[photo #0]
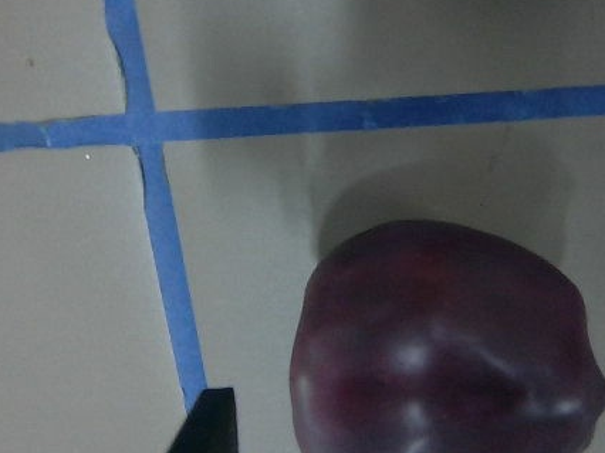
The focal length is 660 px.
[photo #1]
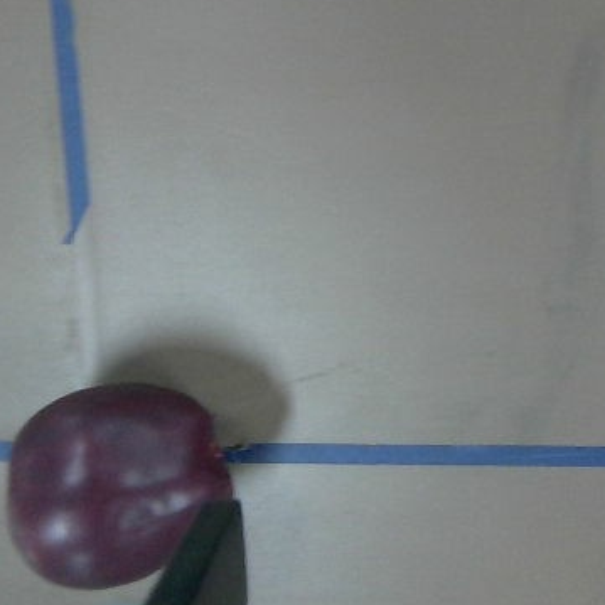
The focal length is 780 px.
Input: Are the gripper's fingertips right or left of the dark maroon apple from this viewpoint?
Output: Right.
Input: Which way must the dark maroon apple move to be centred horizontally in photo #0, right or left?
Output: Left.
